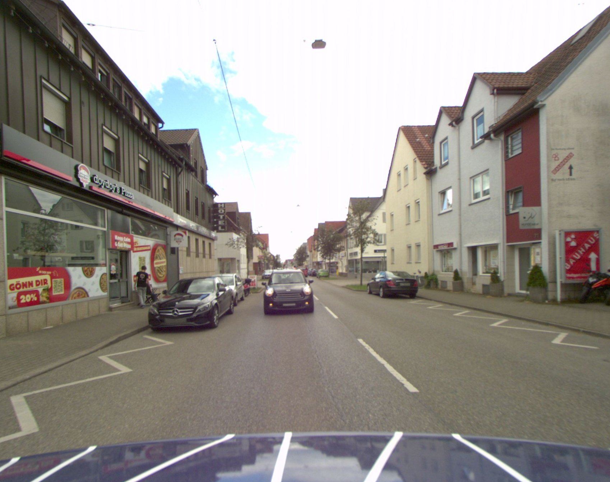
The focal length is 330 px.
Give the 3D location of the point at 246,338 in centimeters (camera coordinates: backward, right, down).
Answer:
(-787, -148, 245)

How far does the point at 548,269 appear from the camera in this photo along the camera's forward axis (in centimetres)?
1223

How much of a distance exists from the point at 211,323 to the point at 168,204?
36.9 feet

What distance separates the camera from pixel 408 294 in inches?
638

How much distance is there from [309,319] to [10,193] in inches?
377

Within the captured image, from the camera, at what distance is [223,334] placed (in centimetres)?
861

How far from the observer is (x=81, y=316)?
9712 millimetres

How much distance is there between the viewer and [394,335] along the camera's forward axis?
318 inches

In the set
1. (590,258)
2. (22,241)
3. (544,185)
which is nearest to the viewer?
(22,241)

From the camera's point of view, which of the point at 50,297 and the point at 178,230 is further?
the point at 178,230

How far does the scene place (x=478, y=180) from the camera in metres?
17.6

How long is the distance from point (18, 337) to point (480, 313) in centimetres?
1386

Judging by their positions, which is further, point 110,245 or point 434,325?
point 110,245

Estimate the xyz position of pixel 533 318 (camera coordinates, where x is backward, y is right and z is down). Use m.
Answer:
(-10.07, 6.88, 2.39)

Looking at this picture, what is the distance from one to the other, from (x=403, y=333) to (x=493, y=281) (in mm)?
8534

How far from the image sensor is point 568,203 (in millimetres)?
12301

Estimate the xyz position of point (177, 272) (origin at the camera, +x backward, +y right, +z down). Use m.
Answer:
(-18.61, -7.49, 1.88)

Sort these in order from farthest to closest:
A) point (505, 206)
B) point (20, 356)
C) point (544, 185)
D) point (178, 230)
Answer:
point (178, 230) > point (505, 206) > point (544, 185) > point (20, 356)

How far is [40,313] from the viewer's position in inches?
316

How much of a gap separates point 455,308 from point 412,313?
2.74 meters

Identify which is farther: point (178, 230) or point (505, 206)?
point (178, 230)

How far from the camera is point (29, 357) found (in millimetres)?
6017

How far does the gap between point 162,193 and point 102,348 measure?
37.9ft
